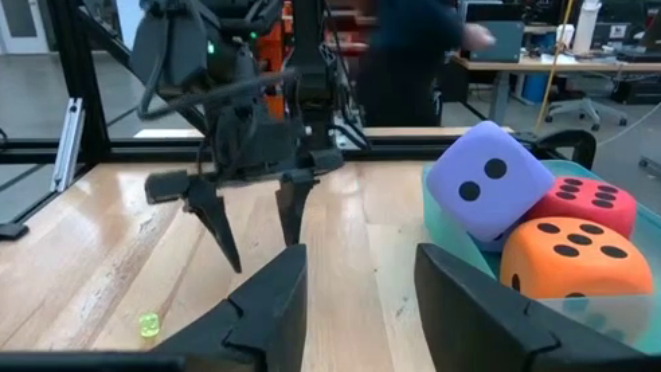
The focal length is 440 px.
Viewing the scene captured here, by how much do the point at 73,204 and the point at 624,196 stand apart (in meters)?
0.623

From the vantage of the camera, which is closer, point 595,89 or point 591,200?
point 591,200

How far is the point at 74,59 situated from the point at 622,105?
4.426 meters

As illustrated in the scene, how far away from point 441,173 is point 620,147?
351.1 cm

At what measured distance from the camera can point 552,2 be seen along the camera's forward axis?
381.5 cm

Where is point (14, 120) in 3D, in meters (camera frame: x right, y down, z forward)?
(-2.374, -0.495, 3.203)

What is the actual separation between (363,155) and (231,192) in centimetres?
22.5

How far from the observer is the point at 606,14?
255.6 cm

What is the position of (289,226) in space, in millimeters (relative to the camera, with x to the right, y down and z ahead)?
(-39, 38, 416)

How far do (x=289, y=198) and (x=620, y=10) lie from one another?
295.5 cm

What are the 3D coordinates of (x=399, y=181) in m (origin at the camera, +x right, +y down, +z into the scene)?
(0.099, -0.006, 0.636)

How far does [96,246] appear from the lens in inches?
18.70

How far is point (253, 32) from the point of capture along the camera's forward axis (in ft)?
1.259

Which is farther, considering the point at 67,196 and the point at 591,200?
the point at 67,196

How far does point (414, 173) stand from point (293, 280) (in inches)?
23.41

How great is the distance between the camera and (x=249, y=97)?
379 millimetres

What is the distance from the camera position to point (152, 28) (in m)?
0.325

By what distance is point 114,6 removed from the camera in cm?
465.0

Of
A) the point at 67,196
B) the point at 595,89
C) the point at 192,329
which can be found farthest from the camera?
the point at 595,89

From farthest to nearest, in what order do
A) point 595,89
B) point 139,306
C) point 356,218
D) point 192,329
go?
point 595,89
point 356,218
point 139,306
point 192,329

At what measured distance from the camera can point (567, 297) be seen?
30.7cm

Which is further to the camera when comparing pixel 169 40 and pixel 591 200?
pixel 591 200

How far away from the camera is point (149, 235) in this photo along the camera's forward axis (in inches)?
19.57
